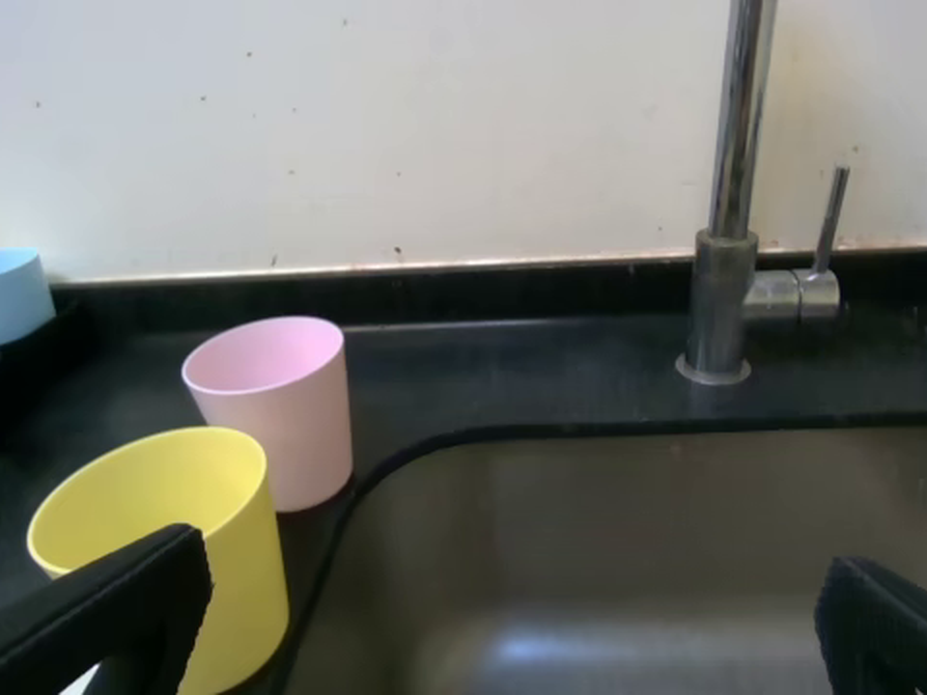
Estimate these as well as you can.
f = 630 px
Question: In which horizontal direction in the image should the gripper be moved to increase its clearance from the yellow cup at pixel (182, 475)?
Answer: Right

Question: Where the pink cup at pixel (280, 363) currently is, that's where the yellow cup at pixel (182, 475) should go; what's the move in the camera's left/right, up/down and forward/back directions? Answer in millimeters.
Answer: Right 11 millimetres, up 45 millimetres, forward 81 millimetres

